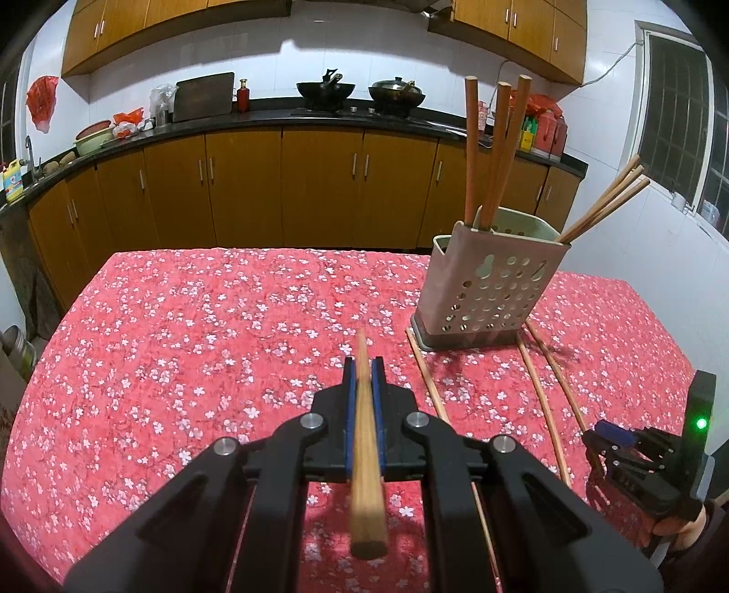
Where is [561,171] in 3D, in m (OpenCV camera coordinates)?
(1.272, -0.807, 1.330)

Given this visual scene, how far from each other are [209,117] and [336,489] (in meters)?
1.811

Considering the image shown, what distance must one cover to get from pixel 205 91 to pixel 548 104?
90.95 inches

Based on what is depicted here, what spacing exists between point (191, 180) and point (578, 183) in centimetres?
236.5

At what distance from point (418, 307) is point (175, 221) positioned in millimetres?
1464

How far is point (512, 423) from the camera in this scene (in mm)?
220

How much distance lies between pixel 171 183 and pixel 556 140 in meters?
2.394

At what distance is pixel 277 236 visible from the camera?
1403 millimetres

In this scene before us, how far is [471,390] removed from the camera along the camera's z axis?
9.79 inches

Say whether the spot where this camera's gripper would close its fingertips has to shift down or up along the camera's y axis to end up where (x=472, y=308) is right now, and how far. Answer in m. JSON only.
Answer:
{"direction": "up", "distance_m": 0.024}

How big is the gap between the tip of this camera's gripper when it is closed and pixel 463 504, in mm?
87

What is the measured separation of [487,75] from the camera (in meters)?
1.370

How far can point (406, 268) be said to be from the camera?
0.399 metres

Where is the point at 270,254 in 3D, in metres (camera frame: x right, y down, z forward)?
(-0.135, -0.063, 0.388)

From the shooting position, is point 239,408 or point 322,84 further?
point 322,84

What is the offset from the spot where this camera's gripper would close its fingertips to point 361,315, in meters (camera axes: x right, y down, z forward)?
(-0.001, -0.014, 0.184)

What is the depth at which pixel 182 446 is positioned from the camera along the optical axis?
0.168 meters

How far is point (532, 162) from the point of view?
129.0cm

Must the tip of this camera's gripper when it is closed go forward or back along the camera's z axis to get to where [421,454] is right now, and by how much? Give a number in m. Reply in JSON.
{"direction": "back", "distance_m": 0.062}

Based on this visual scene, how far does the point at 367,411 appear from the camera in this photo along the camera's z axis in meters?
0.091

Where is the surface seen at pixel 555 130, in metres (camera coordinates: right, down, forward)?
(1.316, -1.145, 1.327)

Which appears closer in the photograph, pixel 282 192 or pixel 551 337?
pixel 551 337

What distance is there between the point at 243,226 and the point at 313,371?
4.258 ft

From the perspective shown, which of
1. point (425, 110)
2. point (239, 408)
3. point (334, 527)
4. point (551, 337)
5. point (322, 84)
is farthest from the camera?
point (425, 110)

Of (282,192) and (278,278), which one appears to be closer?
(278,278)

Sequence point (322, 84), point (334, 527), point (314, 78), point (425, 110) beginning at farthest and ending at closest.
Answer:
point (425, 110), point (314, 78), point (322, 84), point (334, 527)

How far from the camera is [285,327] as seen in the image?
0.943 feet
